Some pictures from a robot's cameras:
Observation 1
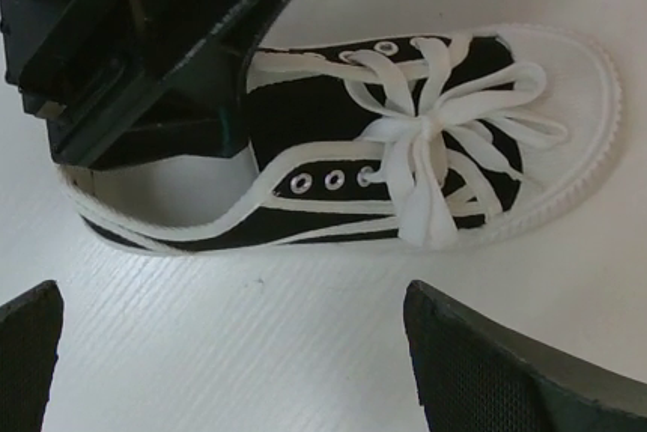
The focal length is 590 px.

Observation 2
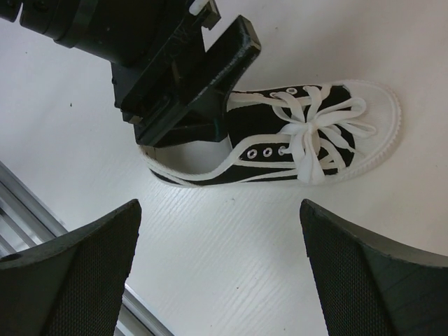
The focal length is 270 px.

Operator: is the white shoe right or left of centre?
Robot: Right
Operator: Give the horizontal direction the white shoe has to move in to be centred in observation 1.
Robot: Left
